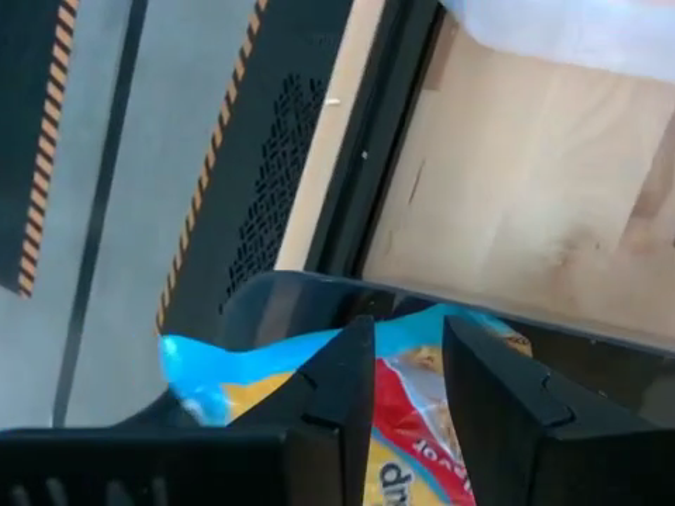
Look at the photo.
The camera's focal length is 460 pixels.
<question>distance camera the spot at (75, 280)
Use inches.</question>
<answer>57.5 inches or so.</answer>
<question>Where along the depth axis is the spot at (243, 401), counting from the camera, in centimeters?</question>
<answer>That's 13.4 centimeters.</answer>
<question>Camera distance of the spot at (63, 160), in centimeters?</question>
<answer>Looks like 149.8 centimeters.</answer>
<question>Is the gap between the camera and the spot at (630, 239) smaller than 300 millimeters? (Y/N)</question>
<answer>Y</answer>
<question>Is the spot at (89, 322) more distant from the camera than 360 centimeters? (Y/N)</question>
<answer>N</answer>
